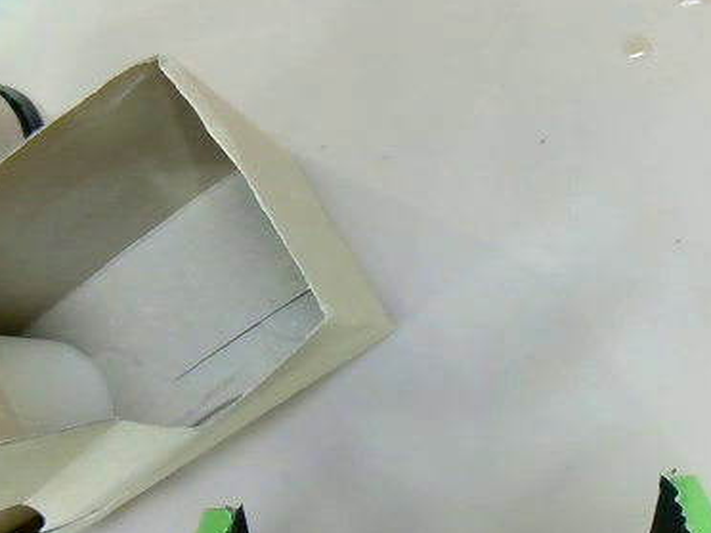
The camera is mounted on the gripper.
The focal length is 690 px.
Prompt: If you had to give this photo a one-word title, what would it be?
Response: Box

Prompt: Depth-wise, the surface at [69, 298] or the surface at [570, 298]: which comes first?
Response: the surface at [570, 298]

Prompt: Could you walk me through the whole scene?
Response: An open, beige cardboard box sits on the left of a pale, mostly bare surface, with something whitish and rounded inside it. Two green-tipped gripper fingers peek in along the bottom, and part of a dark curved object shows at the left edge. A small glossy spot and a few dark specks mark the surface.

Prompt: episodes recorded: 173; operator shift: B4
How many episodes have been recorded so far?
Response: So far, 173 episodes have been recorded.

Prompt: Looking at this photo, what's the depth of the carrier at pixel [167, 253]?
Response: 10.5 inches

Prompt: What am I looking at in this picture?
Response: An open cardboard box with a pale rounded object inside sits on a light-coloured surface, with green-tipped gripper fingers showing at the bottom edge.

